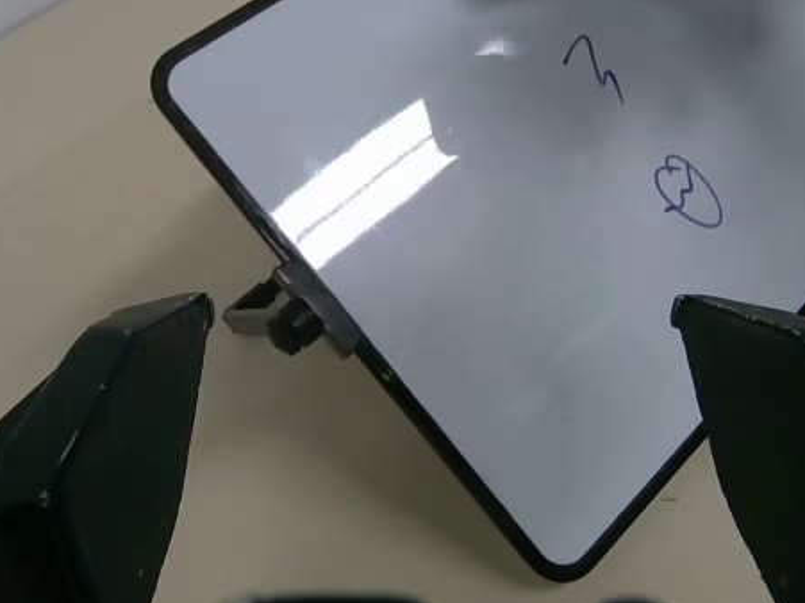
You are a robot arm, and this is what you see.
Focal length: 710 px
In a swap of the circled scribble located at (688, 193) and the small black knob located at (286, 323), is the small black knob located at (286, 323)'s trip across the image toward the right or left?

Right.

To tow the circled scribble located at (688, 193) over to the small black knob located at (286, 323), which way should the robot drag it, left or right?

Left.

